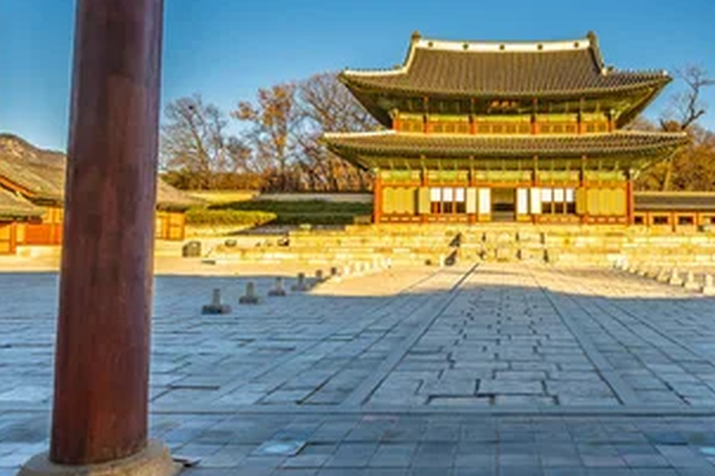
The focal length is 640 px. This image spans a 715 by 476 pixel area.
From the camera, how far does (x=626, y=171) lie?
26.0m

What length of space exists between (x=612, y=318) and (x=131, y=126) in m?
7.37

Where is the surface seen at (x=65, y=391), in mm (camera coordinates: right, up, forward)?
(-1196, -645, 3103)

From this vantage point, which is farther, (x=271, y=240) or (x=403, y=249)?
(x=271, y=240)

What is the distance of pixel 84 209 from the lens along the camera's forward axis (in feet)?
10.1

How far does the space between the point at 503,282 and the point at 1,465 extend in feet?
39.7

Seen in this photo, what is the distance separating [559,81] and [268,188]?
2265cm

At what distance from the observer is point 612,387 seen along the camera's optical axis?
15.3 ft

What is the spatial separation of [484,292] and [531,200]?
15.7 metres

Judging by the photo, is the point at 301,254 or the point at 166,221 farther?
the point at 166,221

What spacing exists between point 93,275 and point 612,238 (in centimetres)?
2341

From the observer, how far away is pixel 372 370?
223 inches

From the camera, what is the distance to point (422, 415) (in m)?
4.15

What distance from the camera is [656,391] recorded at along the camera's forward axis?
175 inches

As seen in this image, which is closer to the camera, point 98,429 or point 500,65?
point 98,429

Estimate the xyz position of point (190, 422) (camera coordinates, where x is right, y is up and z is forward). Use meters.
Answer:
(-0.97, -1.12, 4.32)

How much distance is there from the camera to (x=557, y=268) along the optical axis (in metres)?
19.9

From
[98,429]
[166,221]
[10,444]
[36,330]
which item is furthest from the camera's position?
[166,221]

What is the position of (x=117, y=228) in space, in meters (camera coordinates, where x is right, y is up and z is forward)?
(-1.01, 0.05, 3.08)

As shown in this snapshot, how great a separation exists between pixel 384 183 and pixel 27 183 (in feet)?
48.5

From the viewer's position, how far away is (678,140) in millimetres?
24203

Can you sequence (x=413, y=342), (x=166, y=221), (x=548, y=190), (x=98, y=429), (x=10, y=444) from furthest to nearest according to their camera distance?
(x=166, y=221)
(x=548, y=190)
(x=413, y=342)
(x=10, y=444)
(x=98, y=429)

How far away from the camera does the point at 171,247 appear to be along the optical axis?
31.8m
